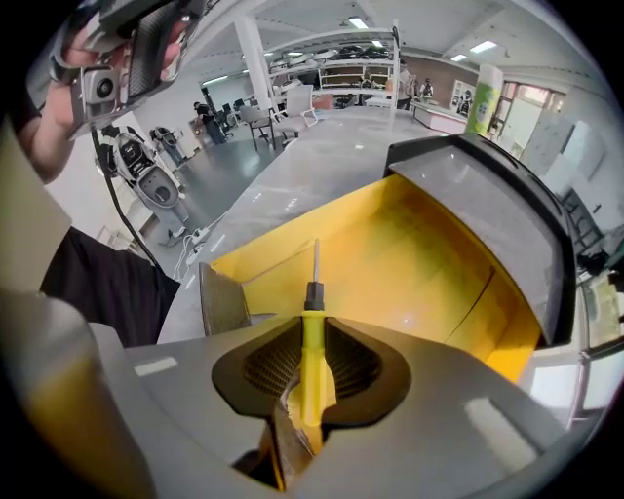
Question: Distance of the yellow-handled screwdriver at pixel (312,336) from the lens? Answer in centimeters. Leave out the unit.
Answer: 10

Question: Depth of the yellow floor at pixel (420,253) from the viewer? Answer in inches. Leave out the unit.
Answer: 5

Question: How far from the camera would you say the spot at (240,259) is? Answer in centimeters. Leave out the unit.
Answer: 12

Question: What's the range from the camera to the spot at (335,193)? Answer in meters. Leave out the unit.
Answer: 0.20

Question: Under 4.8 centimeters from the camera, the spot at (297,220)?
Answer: Nope.

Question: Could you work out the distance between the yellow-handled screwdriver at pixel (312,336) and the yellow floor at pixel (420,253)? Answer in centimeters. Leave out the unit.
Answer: 13

